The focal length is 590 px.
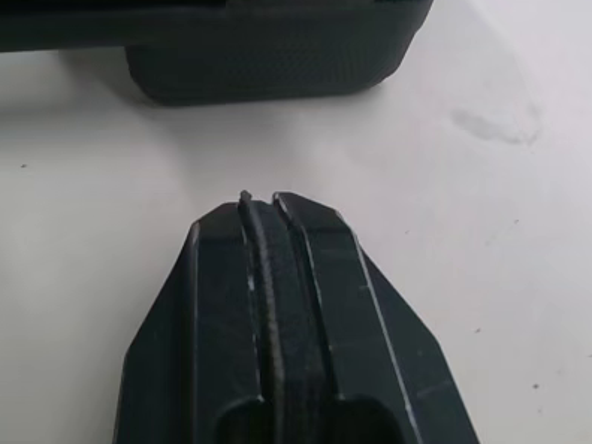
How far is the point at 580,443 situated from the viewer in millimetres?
110

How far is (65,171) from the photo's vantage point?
0.407 feet

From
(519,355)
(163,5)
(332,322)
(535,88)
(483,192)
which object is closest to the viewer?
(332,322)

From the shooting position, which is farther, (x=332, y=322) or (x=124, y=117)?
(x=124, y=117)

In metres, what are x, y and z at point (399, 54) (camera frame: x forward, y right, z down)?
(0.141, 0.024, -0.040)

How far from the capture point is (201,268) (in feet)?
0.223

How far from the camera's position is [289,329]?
0.063 meters

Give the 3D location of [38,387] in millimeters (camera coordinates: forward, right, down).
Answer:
(97, -44, 29)

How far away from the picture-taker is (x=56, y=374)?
0.325ft

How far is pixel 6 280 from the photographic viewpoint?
0.108 m

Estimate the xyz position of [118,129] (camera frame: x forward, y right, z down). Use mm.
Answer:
(135, -42, -22)

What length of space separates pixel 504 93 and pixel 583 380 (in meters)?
0.085

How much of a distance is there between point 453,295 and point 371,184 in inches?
1.25

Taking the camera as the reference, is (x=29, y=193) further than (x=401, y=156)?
No

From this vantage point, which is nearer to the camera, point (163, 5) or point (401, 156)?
point (163, 5)

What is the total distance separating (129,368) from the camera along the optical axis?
0.202 feet

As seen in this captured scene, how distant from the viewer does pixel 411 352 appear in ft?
0.211

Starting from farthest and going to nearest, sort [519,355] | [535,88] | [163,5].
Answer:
1. [535,88]
2. [519,355]
3. [163,5]

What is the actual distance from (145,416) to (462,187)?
0.106 meters

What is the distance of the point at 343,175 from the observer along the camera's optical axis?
14.0cm
